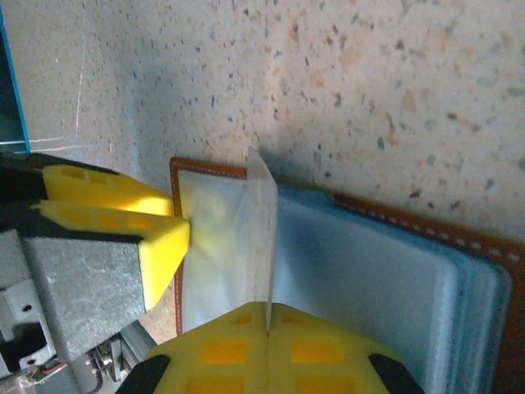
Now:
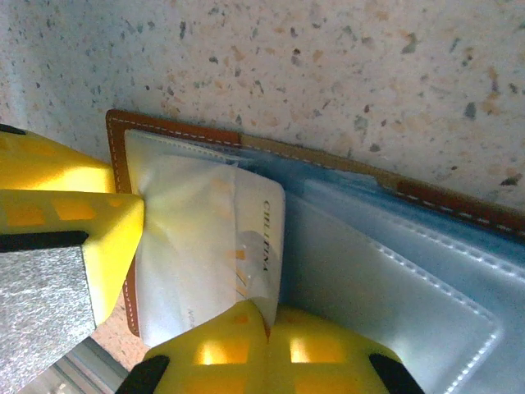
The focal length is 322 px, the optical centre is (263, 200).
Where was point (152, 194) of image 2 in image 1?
[196, 218]
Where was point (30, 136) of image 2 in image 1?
[122, 176]
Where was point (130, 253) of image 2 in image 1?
[177, 259]
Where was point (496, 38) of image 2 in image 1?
[385, 93]
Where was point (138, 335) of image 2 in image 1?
hidden
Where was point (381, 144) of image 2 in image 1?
[331, 171]
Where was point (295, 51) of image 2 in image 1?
[275, 110]
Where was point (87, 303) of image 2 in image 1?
[140, 289]
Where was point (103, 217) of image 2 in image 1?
[155, 229]
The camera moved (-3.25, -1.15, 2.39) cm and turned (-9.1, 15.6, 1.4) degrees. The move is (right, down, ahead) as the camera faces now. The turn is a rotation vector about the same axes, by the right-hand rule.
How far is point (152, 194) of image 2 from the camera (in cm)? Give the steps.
In image 1: (196, 218)
Lens distortion: small
Corrected for the turn = (196, 218) rotated by (9.1, -15.6, -1.4) degrees = (96, 169)
Parallax in x = 96 - 152 = -56 px
Pixels from centre = 96 - 263 = -167 px
Depth = (focal length × move right - pixels from centre × move ahead) / parallax = (322 × (-3.25) - (-167) × 2.39) / (-56) = (-1046.5 - (-399.13)) / (-56) = -647.37 / (-56) = 11.6 cm
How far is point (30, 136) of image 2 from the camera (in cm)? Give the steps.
In image 1: (122, 176)
Lens distortion: small
Corrected for the turn = (122, 176) rotated by (9.1, -15.6, -1.4) degrees = (-8, 119)
Parallax in x = -8 - 30 = -38 px
Pixels from centre = -8 - 263 = -271 px
Depth = (focal length × move right - pixels from centre × move ahead) / parallax = (322 × (-3.25) - (-271) × 2.39) / (-38) = (-1046.5 - (-647.69)) / (-38) = -398.81 / (-38) = 10.5 cm
